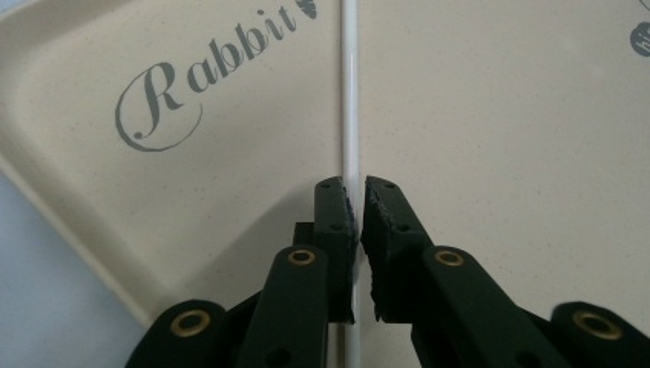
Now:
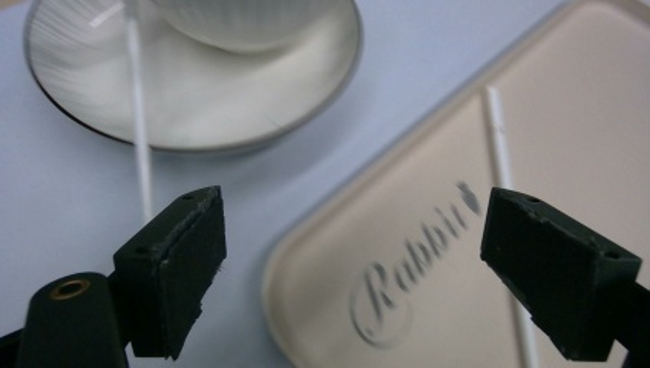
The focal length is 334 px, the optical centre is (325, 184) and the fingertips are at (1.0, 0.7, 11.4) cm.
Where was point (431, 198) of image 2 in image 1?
[257, 1]
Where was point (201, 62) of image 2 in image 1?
out of view
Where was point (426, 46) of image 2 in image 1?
out of view
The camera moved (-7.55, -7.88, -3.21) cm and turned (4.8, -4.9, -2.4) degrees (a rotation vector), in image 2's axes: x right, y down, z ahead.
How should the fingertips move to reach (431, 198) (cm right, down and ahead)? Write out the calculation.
In image 1: (257, 1)
Lens distortion: small
Without the rotation = (257, 1) rotated by (-4.8, 4.9, 2.4) degrees = (295, 36)
Disparity in y = 36 - 198 = -162 px
Pixels from centre = 36 - 184 = -148 px
Depth = (focal length * move down - pixels from centre * move ahead) / disparity = (334 * (-7.88) - (-148) * (-3.21)) / (-162) = (-2631.92 - 475.08) / (-162) = -3107 / (-162) = 19.2 cm
Right of the camera = (x - centre x) * depth / focal length = (431 - 325) * 19.2 / 334 = 6.1 cm
Down from the camera = (y - centre y) * depth / focal length = (198 - 184) * 19.2 / 334 = 0.8 cm
From the fingertips = (right, down, depth) - fingertips = (6.1, 0.8, 19.2) - (1.0, 0.7, 11.4) = (5.1, 0.1, 7.8) cm
Between the fingers? no
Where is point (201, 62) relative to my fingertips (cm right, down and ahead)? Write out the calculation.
In image 1: out of view, so can't triangulate
Depth by eye: about 20.8 cm
Right of the camera = (x - centre x) * depth / focal length = (201 - 325) * 20.8 / 334 = -7.7 cm
Down from the camera = (y - centre y) * depth / focal length = (62 - 184) * 20.8 / 334 = -7.6 cm
From the fingertips = (right, down, depth) - fingertips = (-7.7, -7.6, 20.8) - (1.0, 0.7, 11.4) = (-8.7, -8.3, 9.4) cm
Between the fingers? no
